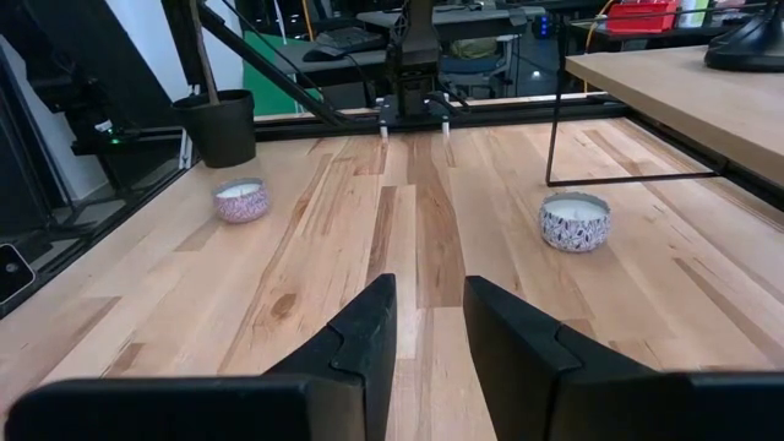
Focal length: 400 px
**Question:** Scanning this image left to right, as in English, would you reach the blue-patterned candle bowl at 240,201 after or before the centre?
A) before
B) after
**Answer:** A

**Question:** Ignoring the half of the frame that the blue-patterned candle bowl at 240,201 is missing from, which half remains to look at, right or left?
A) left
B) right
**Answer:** A

